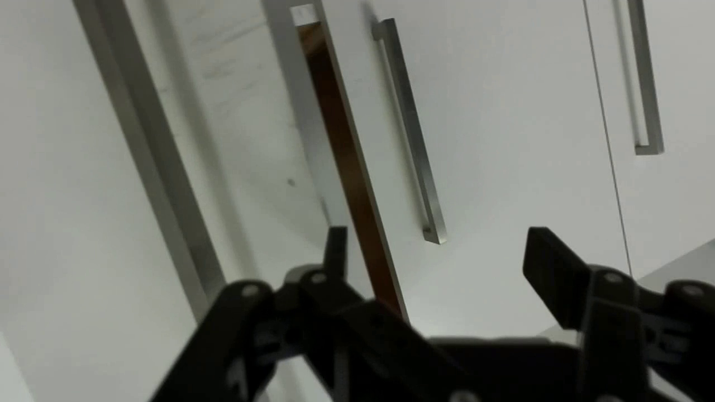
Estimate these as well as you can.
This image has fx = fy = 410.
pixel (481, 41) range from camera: 460 millimetres
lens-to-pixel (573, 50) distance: 507 millimetres
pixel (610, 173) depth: 542 millimetres
